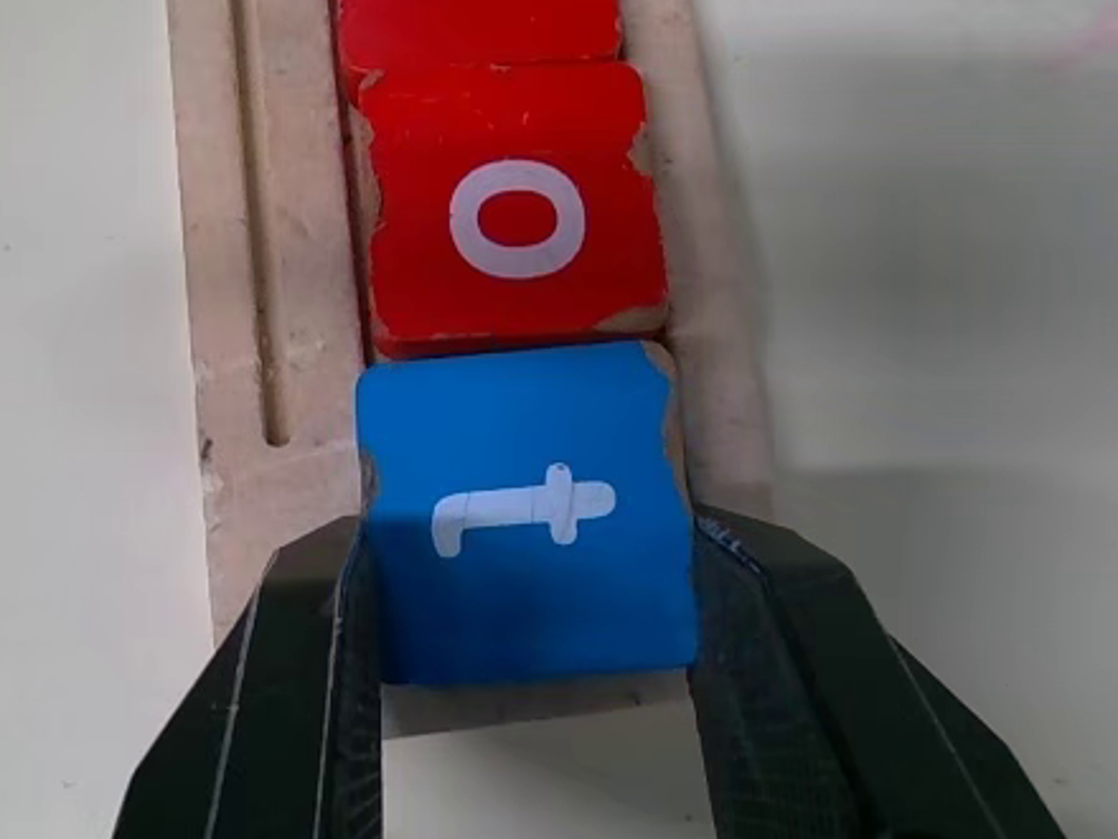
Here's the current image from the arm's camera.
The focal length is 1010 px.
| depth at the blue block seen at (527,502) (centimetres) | 9.3 |
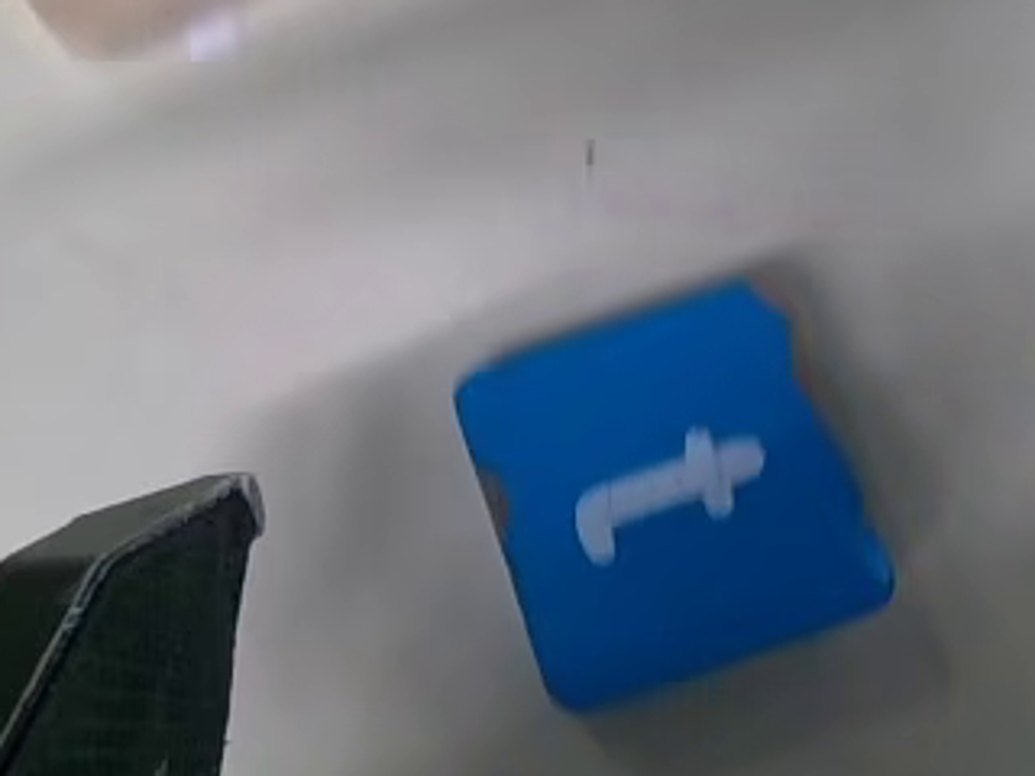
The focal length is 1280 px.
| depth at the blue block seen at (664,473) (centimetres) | 10.9 |
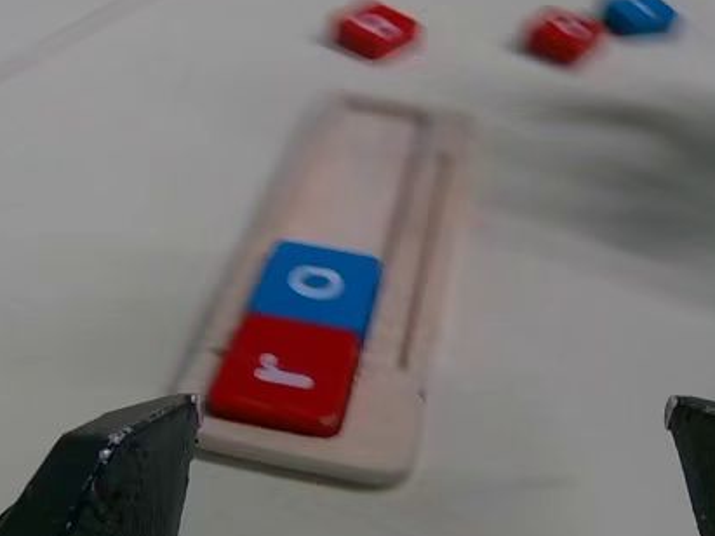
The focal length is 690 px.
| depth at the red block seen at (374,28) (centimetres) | 29.7 |
